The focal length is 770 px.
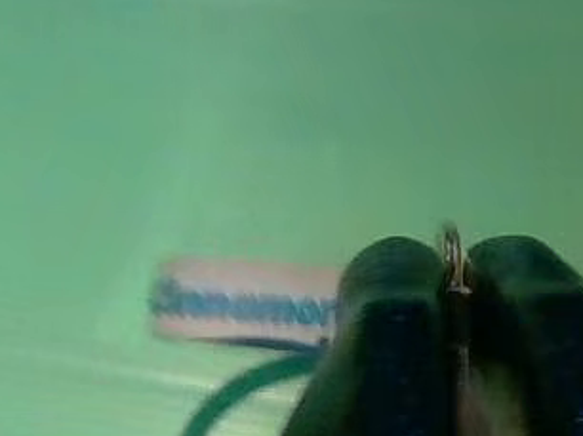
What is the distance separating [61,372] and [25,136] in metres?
0.06

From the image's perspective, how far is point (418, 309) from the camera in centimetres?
7.6

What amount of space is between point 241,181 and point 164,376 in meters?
0.05

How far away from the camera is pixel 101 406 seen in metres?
0.17

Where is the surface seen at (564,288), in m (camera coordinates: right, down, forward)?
(0.030, 0.008, 0.081)

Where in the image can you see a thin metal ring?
(450,244)

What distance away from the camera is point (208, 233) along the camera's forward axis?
0.19 metres

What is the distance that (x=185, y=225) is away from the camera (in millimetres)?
188

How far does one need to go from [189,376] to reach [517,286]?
4.13 inches

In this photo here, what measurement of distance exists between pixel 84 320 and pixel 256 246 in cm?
4.2

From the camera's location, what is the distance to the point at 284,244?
182 mm

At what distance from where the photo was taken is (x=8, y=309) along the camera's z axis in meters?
0.18

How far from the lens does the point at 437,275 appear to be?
9.3 cm

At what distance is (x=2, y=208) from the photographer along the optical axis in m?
0.20

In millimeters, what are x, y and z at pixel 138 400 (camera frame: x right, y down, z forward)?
(-33, 40, 172)
